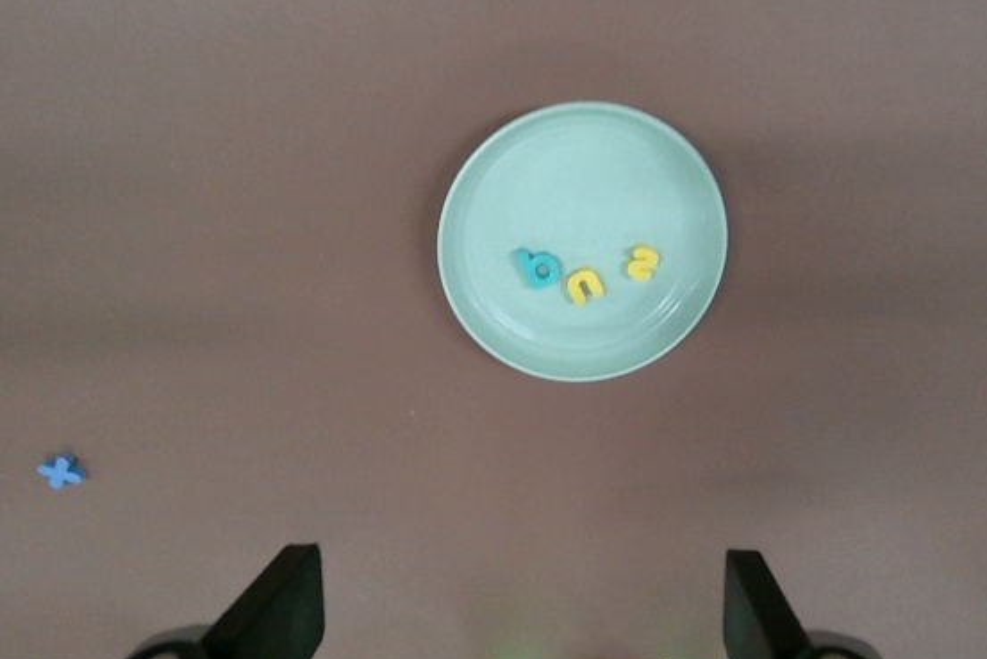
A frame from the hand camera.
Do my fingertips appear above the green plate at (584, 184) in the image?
no
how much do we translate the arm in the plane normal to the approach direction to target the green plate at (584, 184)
2.0cm to the right, then 11.1cm up
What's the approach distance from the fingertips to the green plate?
32.6cm
